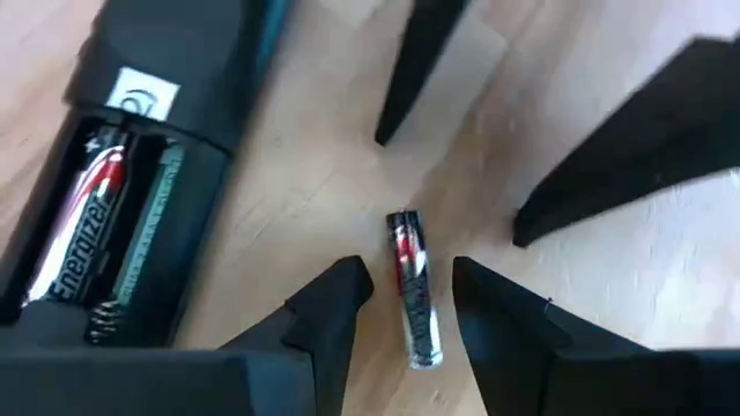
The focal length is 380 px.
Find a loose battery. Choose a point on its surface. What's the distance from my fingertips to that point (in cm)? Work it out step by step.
Where the fingertips would meet: pixel (407, 276), depth ≈ 11.0 cm
Loose battery: pixel (412, 288), depth ≈ 10.4 cm
Forward = object depth − fingertip depth = 10.4 − 11.0 = -0.6 cm
Right of the fingertips ≈ 0.1 cm
Down from the fingertips ≈ 0.2 cm
Total distance = √(forward² + right² + down²) = √((-0.6)² + 0.1² + 0.2²) = 0.6 cm
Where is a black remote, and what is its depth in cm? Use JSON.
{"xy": [139, 173], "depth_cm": 8.0}
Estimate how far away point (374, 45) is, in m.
0.12
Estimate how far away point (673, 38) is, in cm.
14.1
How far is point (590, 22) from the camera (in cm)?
13.3
